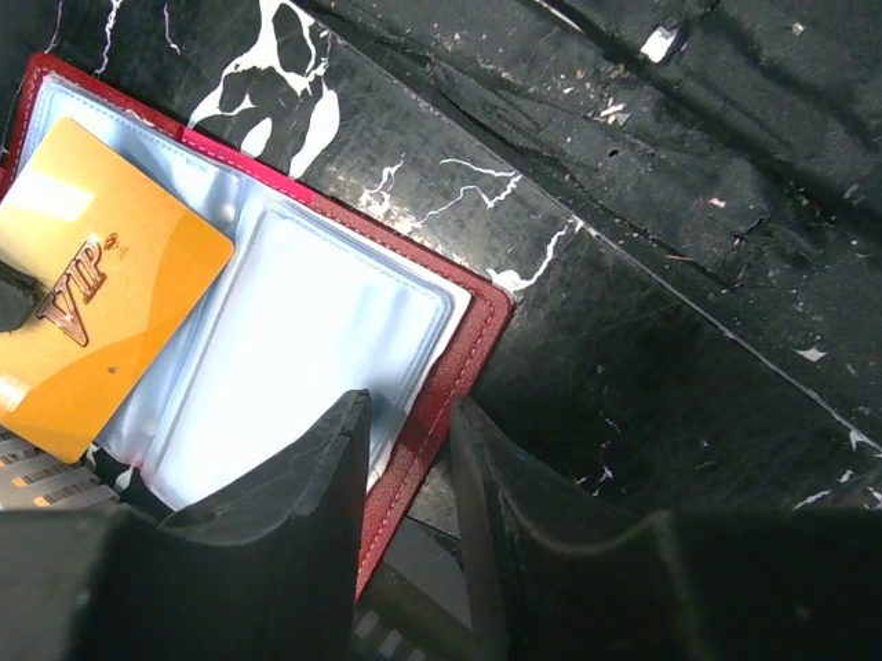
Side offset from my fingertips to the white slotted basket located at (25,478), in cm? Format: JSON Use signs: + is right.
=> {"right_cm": -11.5}
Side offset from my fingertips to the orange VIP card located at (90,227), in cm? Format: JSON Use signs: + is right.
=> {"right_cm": -8.4}
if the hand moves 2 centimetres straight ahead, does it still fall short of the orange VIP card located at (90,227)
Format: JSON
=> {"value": true}
